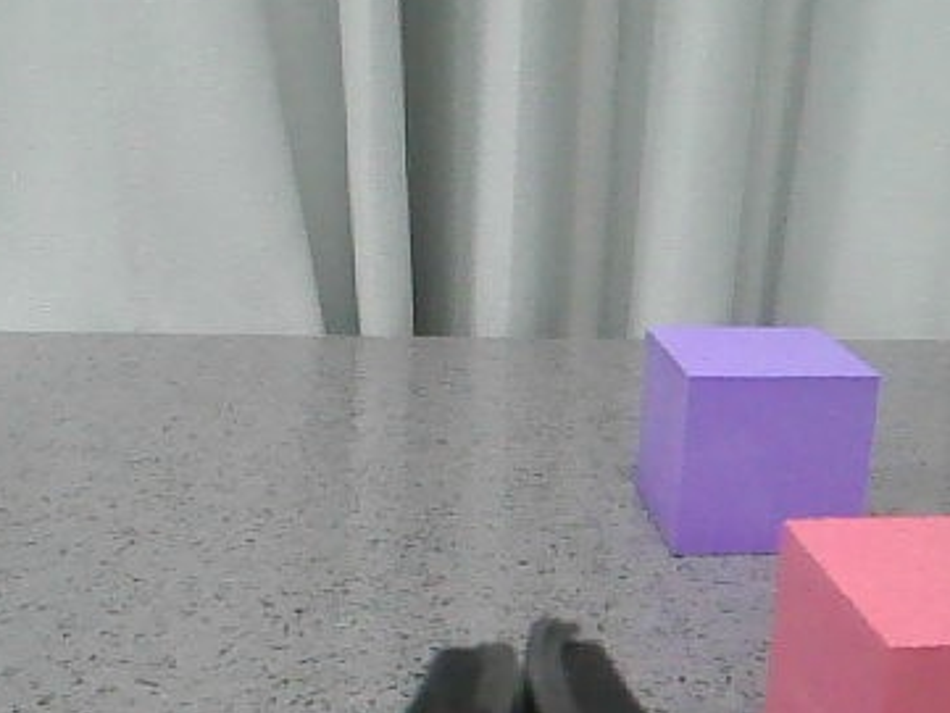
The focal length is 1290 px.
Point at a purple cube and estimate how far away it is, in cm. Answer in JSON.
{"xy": [756, 414], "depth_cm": 39.3}
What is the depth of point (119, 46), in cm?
60.1
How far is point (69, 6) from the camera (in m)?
0.59
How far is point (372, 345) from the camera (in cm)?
63.3
